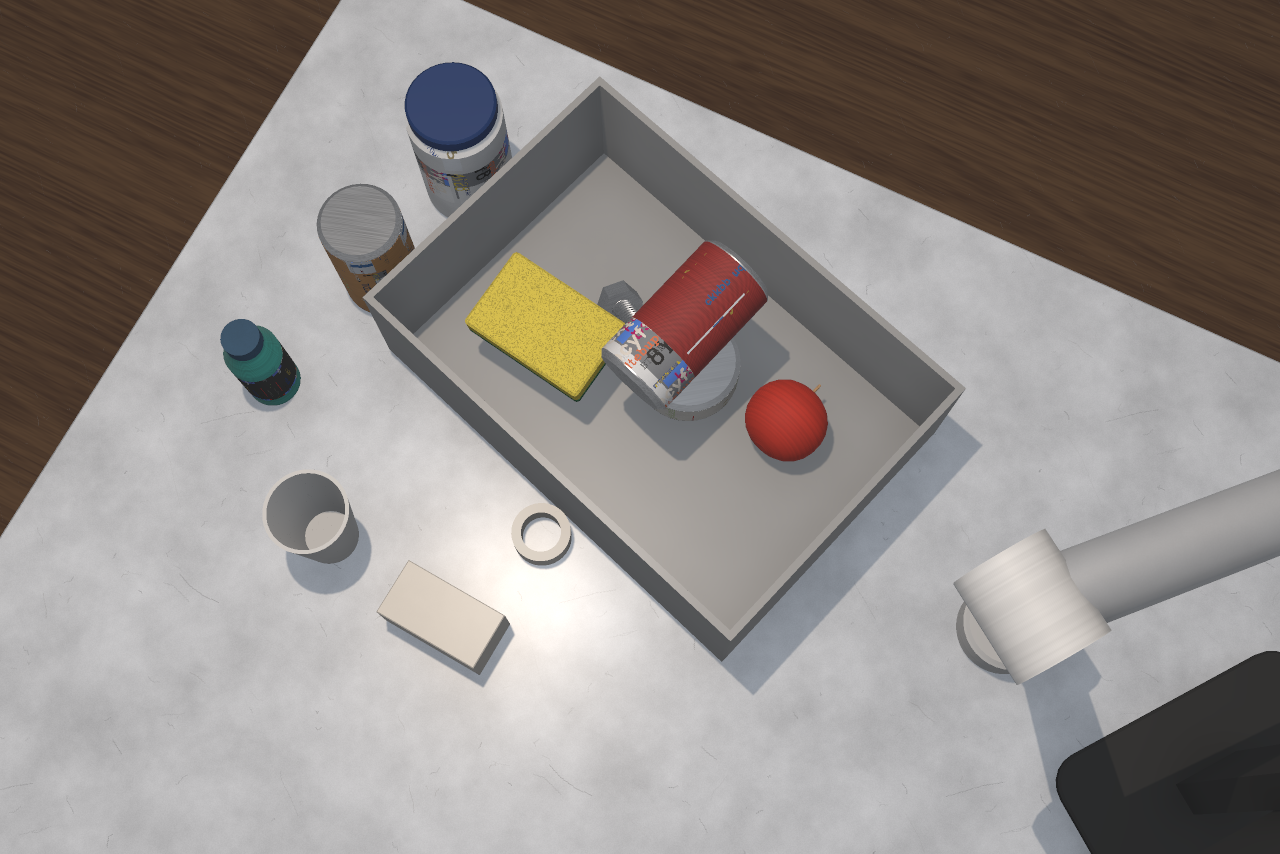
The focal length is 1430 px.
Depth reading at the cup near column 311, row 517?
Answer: 1.159 metres
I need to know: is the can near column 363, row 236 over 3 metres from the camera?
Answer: no
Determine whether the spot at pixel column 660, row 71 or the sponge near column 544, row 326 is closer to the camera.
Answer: the sponge near column 544, row 326
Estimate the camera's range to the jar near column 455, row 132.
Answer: 1.103 metres
